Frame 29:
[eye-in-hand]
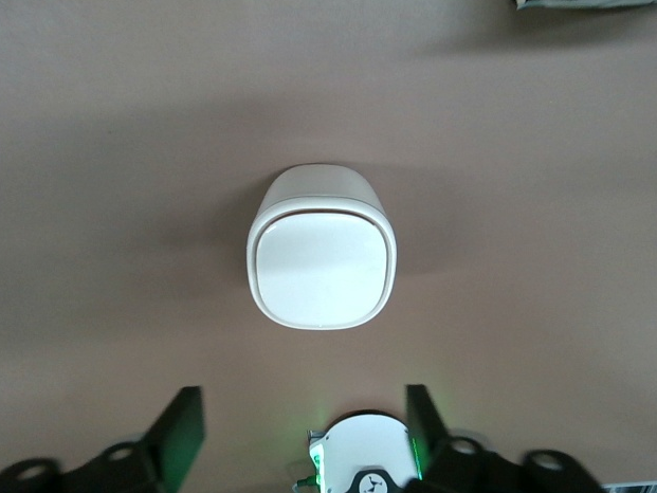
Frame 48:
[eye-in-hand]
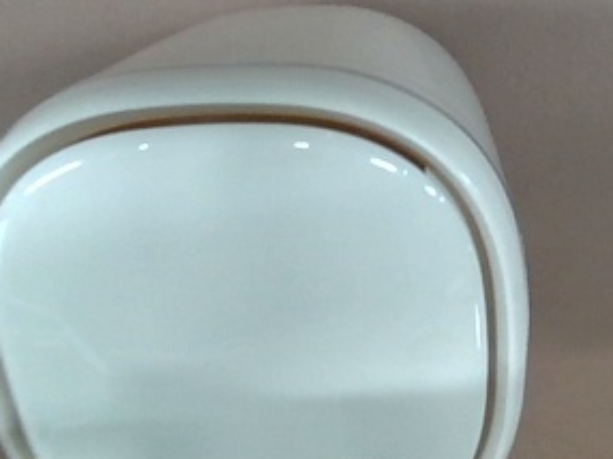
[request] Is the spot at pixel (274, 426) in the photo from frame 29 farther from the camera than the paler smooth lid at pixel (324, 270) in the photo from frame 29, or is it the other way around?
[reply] spot at pixel (274, 426) in the photo from frame 29
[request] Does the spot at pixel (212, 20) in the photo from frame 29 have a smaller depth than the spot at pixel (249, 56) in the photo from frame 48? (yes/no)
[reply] no
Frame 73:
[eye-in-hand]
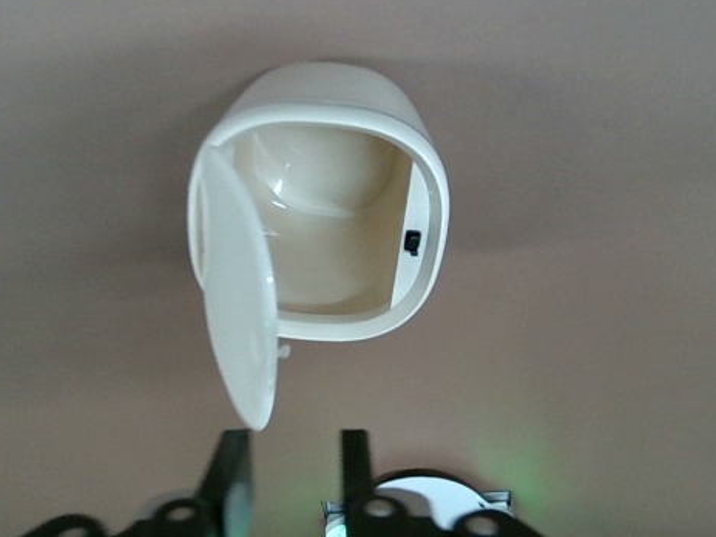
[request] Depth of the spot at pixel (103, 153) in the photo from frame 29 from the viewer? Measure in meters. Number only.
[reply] 0.446
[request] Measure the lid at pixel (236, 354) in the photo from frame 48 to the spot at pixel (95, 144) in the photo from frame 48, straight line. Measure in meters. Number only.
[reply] 0.056
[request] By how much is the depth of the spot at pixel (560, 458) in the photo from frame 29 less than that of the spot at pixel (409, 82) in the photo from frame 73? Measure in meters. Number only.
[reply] 0.301
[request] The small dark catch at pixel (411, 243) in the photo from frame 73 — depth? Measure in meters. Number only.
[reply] 0.309
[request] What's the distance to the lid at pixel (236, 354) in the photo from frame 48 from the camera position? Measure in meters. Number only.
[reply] 0.196
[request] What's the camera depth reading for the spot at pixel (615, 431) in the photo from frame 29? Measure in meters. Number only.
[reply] 0.672
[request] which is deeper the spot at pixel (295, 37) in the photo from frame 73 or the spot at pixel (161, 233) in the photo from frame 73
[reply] spot at pixel (161, 233) in the photo from frame 73
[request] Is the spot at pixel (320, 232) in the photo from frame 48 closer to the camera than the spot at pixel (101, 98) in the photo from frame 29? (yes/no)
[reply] yes
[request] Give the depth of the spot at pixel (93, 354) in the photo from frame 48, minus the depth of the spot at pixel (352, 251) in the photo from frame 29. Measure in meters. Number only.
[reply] -0.152
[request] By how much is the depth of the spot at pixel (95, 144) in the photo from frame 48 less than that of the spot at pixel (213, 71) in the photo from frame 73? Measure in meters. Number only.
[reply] 0.208
